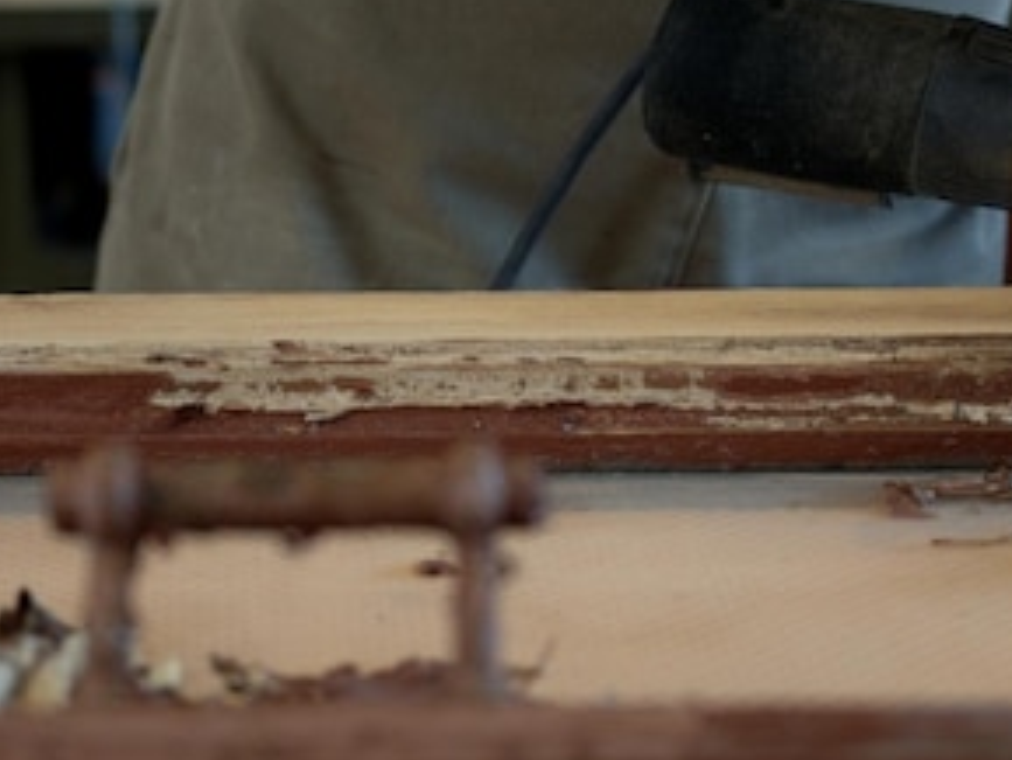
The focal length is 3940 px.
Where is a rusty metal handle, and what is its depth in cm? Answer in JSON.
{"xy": [288, 506], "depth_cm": 105.1}
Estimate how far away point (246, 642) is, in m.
1.16
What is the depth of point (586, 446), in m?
1.27
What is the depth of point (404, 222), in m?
1.64
